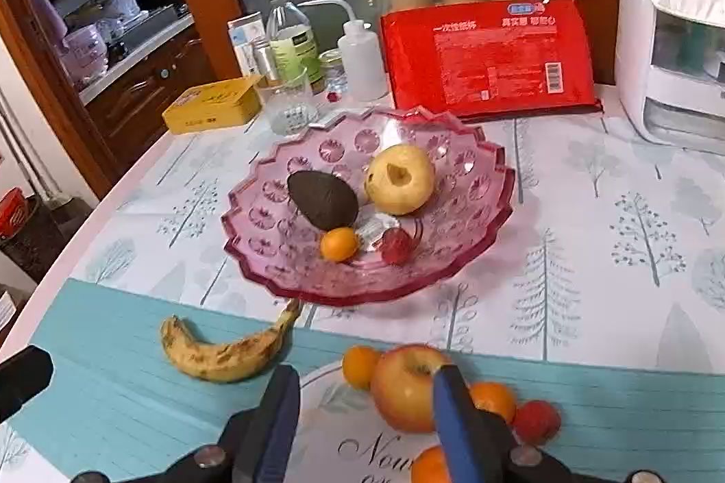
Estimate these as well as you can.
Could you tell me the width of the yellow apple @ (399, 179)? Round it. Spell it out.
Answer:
seven centimetres
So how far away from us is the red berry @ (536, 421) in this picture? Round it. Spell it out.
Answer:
twenty-five centimetres
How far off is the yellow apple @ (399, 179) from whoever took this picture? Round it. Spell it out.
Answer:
forty centimetres
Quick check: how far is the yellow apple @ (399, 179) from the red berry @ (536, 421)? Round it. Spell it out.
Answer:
twenty-six centimetres
